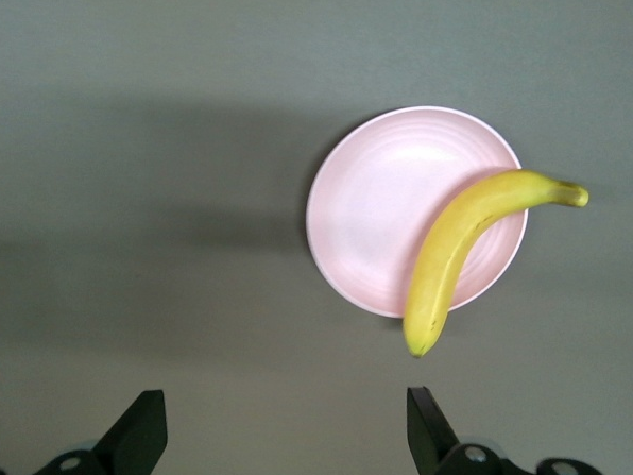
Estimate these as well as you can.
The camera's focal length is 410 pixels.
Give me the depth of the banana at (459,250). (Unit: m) 0.349
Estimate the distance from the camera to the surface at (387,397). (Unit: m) 0.461
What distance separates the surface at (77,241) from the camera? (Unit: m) 0.409
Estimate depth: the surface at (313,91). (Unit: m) 0.359
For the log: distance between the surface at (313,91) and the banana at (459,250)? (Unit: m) 0.185
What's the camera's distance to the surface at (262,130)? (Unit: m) 0.370
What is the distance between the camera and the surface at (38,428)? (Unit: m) 0.488
